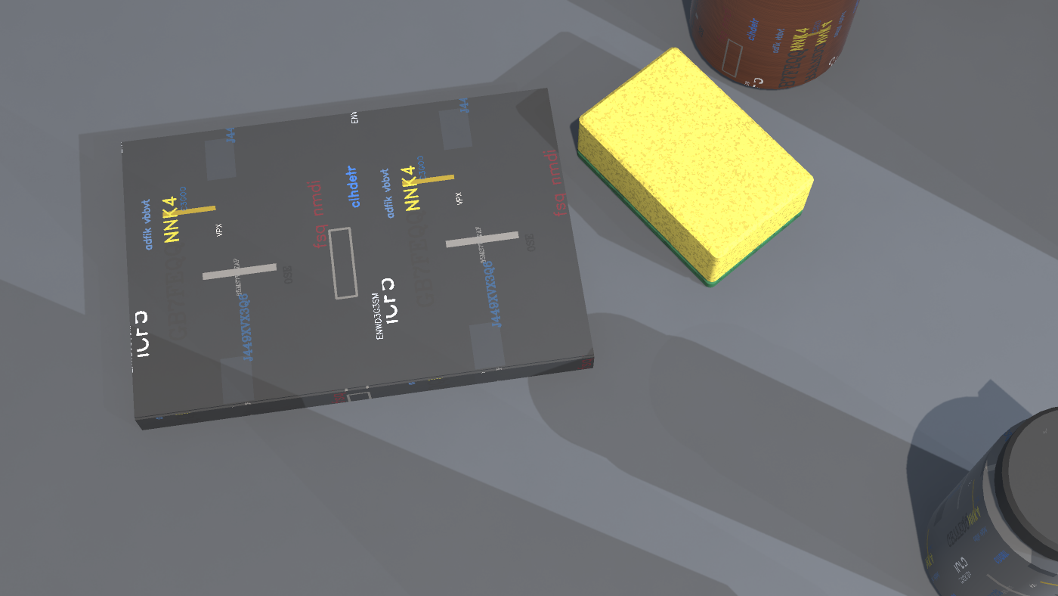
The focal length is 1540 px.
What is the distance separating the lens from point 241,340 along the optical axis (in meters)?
0.751

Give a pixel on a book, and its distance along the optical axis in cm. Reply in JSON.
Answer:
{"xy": [349, 259], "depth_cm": 76.8}

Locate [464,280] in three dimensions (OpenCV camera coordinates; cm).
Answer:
(-3.2, -0.9, 76.3)

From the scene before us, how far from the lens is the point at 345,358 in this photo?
747 mm

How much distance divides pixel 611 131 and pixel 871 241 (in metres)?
0.146

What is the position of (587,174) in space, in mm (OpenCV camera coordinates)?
(31, -65, 805)

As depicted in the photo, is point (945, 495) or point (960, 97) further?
point (960, 97)

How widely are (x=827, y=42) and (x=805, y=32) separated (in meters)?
0.025

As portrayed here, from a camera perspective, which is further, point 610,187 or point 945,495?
point 610,187

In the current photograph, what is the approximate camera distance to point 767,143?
2.520 feet

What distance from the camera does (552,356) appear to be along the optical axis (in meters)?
0.747

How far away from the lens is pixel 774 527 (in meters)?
0.730

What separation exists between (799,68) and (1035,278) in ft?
0.529

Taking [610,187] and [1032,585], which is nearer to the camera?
[1032,585]

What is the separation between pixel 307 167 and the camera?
78.8 centimetres

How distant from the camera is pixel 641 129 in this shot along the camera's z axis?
0.771m

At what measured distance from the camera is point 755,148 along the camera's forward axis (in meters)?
0.767

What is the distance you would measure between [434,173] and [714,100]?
0.147m
